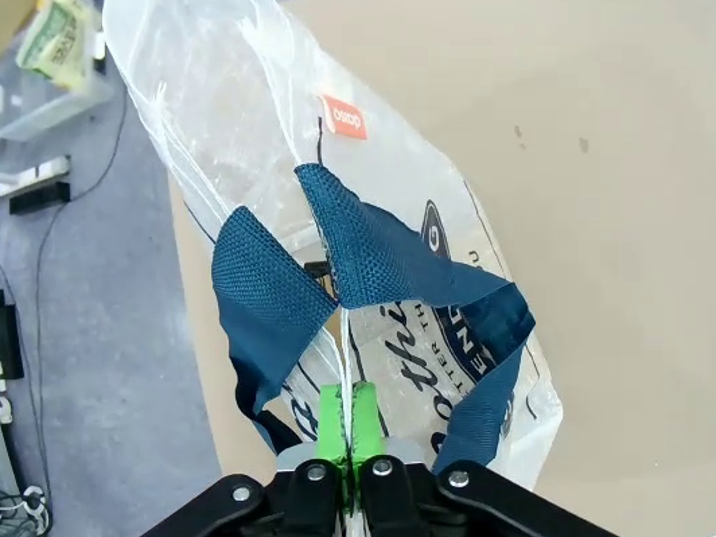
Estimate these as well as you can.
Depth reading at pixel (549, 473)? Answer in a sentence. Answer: The camera sees pixel (549, 473) at a depth of 386 mm.
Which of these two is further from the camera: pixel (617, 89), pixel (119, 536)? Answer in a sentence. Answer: Of pixel (617, 89) and pixel (119, 536), the more remote from the camera is pixel (119, 536).
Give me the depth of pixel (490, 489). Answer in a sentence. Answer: Seen from the camera, pixel (490, 489) lies at a depth of 98 mm.
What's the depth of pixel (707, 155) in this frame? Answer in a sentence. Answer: In camera coordinates, pixel (707, 155) has a depth of 356 mm.
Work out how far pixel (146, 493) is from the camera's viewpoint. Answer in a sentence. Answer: Relative to the camera, pixel (146, 493) sits at a depth of 1450 mm.
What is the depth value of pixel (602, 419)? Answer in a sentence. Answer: The camera's distance to pixel (602, 419) comes out to 377 mm.
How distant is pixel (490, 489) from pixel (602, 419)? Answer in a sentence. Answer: Measured point to point, pixel (602, 419) and pixel (490, 489) are 346 mm apart.
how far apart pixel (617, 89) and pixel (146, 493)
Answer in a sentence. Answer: The straight-line distance between pixel (617, 89) and pixel (146, 493) is 1723 mm.
